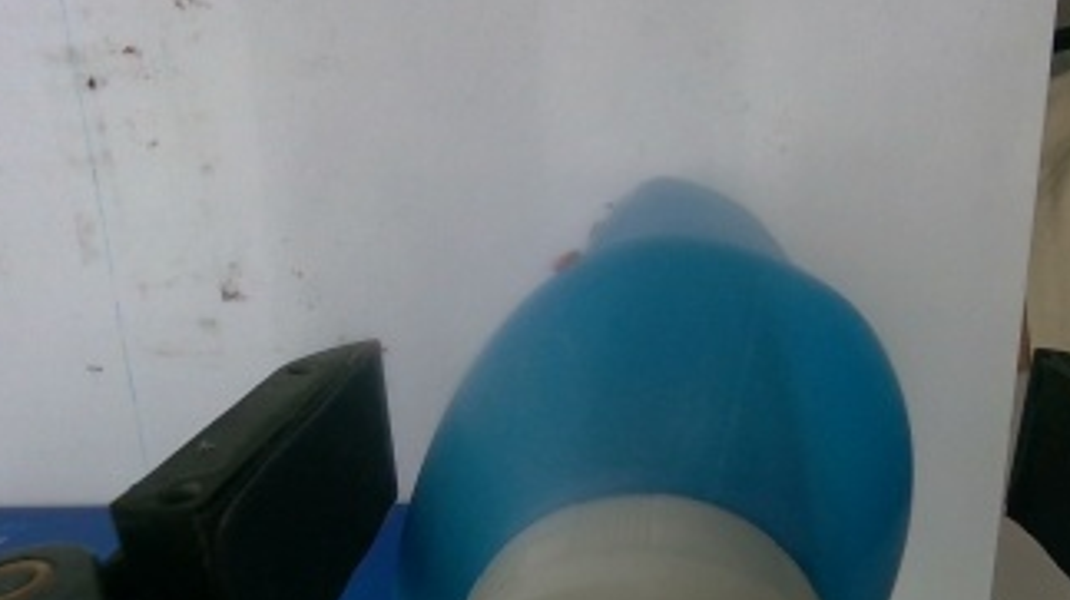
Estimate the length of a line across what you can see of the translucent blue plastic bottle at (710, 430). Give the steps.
Actual size ≈ 4.7 cm
Opposite edges: (428, 454), (903, 415)
Size in the image = √((903 - 428)² + (454 - 415)²) = 477 px
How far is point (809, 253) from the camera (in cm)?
21.7
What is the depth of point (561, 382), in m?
0.065
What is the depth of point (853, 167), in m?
0.212
